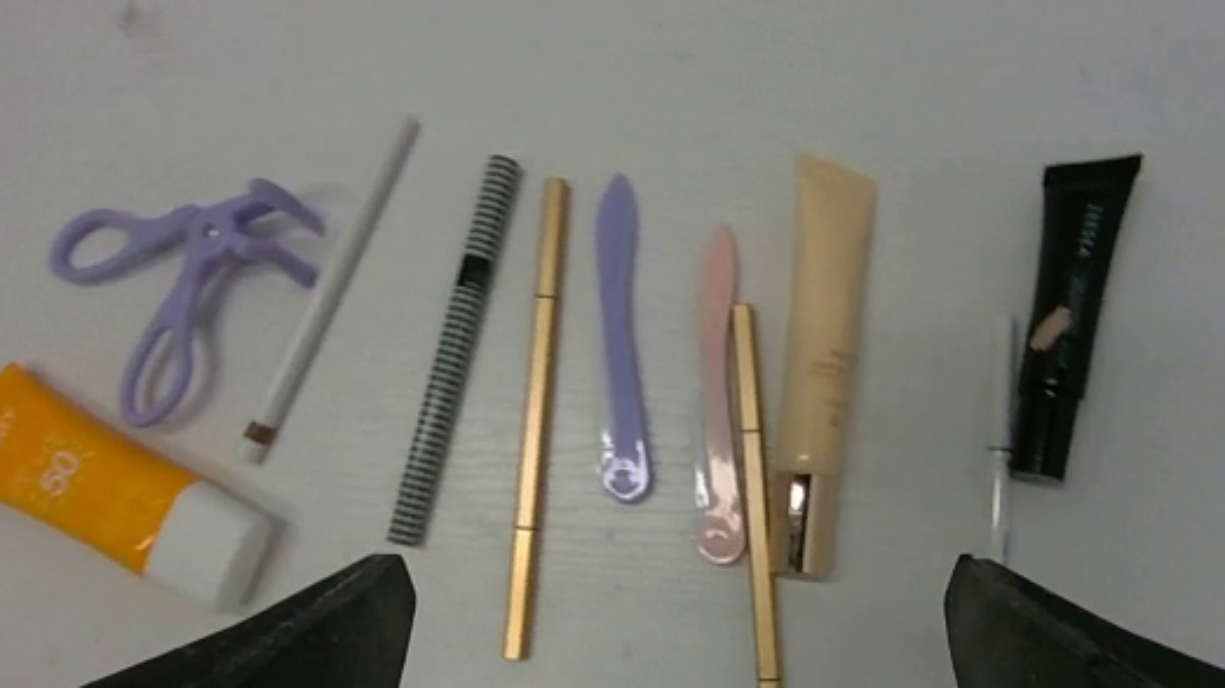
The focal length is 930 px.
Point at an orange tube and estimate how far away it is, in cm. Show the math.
Position in the image: (95, 480)
Opposite edges: (89, 549), (139, 442)
Size in the image = sqrt((139 - 89)^2 + (549 - 442)^2) = 118 px
Real size: about 3.6 cm
Distance from the camera = focal length * real size / size in the image = 930 * 3.6 / 118 = 28.4 cm
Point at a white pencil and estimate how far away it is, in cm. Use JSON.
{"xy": [334, 287], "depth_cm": 30.3}
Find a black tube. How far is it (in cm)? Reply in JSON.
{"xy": [1073, 311], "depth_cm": 25.7}
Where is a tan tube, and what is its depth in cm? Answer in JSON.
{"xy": [824, 358], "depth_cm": 26.6}
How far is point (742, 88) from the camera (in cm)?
29.7
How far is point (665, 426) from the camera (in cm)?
28.5
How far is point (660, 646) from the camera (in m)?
0.28
